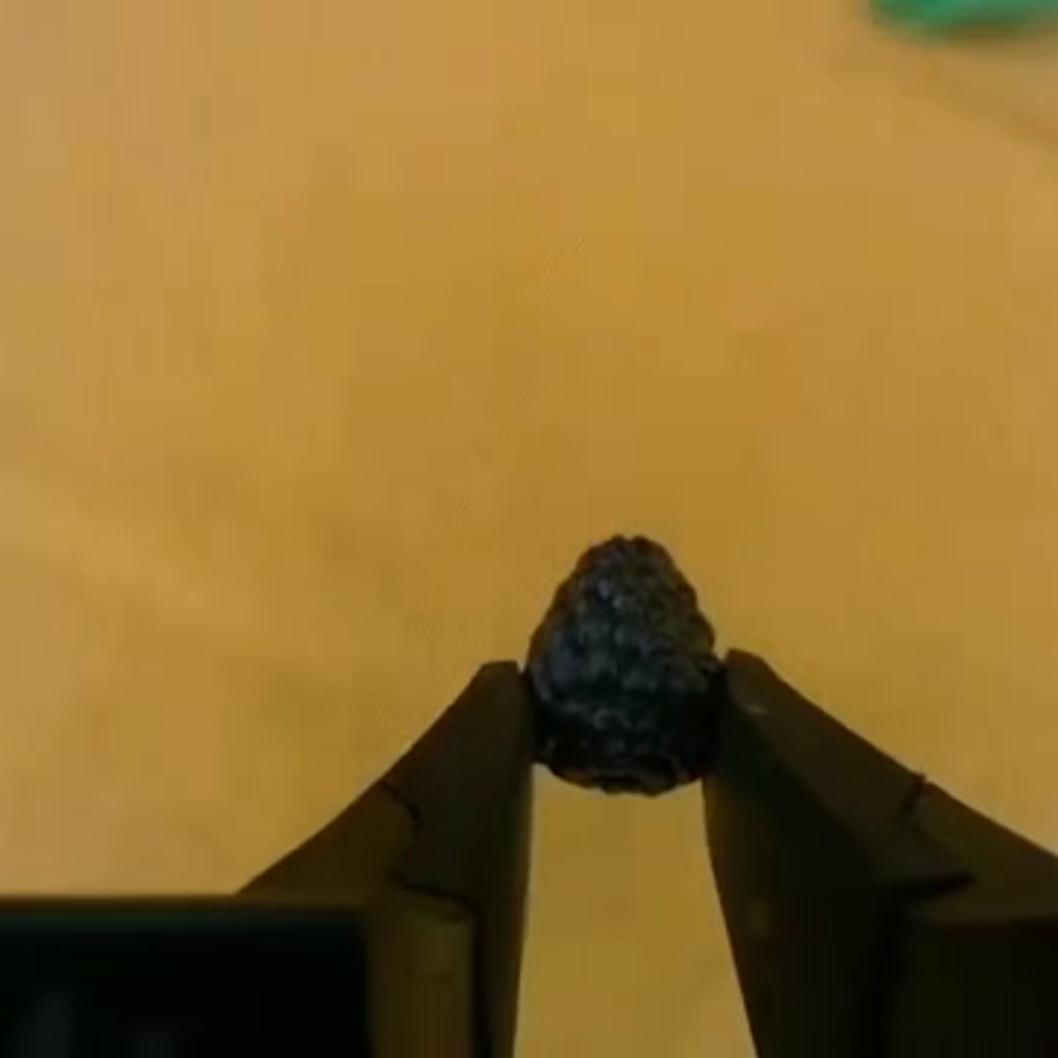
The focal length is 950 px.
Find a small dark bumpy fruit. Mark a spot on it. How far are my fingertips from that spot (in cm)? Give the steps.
Where the fingertips would meet: pixel (590, 704), depth: about 11.0 cm
Small dark bumpy fruit: pixel (621, 656), depth: about 9.0 cm
Ahead = object depth - fingertip depth = 9.0 - 11.0 = -2.0 cm
Right of the fingertips: about 0.1 cm
Down from the fingertips: about -0.8 cm
Straight-line distance = sqrt(ahead^2 + right^2 + down^2) = sqrt((-2.0)^2 + 0.1^2 + (-0.8)^2) = 2.2 cm
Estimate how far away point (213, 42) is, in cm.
14.9
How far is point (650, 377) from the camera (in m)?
0.15
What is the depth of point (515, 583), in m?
0.14
